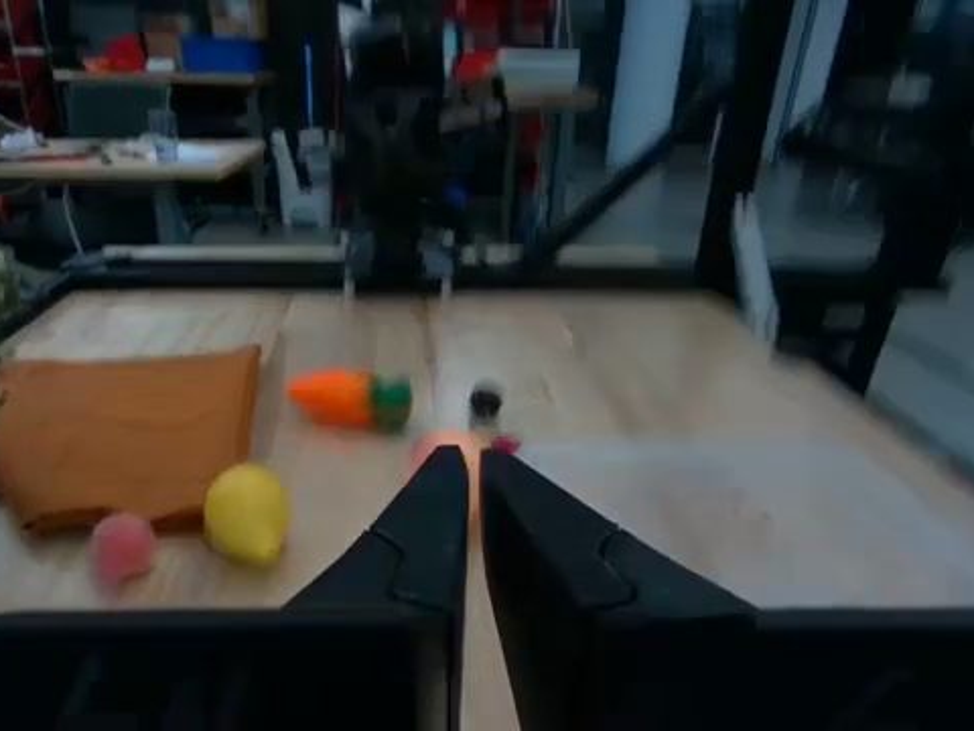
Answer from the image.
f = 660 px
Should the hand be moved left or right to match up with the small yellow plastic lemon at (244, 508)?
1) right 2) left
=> 2
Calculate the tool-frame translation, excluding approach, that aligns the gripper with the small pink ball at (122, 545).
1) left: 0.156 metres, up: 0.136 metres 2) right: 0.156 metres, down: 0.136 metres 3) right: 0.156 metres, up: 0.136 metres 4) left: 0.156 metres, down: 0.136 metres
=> 4
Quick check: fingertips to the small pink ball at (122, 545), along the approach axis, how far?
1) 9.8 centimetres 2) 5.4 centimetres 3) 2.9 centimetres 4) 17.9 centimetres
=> 4
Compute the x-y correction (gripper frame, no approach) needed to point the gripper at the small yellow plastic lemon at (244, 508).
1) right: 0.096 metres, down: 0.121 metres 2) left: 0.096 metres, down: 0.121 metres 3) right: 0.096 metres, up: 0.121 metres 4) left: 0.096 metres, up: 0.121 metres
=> 2
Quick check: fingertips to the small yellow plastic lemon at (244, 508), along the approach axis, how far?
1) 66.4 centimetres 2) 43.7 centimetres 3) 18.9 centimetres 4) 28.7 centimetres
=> 3
